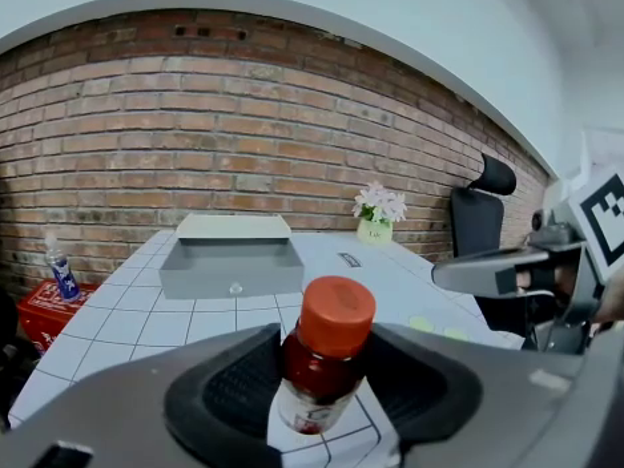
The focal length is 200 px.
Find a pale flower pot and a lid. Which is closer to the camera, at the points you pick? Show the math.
Pale flower pot: pixel (371, 233), depth ~ 66.2 cm
Lid: pixel (338, 309), depth ~ 7.4 cm
Comparison: 7.4 < 66.2
Answer: lid
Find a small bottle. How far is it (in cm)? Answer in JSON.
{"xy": [321, 363], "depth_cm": 7.6}
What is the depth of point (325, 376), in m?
0.076
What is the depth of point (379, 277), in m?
0.459
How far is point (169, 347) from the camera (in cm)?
20.1
